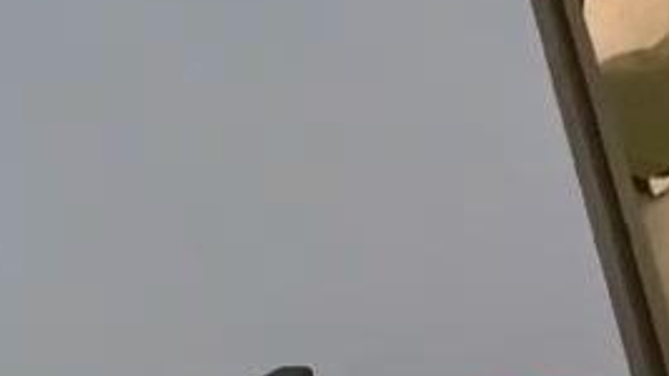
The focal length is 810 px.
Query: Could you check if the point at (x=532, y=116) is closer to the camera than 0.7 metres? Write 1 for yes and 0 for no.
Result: 1
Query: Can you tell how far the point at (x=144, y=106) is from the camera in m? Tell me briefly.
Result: The camera depth at the point at (x=144, y=106) is 0.293 metres.
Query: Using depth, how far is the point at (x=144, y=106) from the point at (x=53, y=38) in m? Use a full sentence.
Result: Measured point to point, the point at (x=144, y=106) and the point at (x=53, y=38) are 0.040 metres apart.
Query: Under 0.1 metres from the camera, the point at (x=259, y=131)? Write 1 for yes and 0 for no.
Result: 0
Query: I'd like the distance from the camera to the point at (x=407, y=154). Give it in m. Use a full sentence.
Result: The distance between the lens and the point at (x=407, y=154) is 0.286 metres.
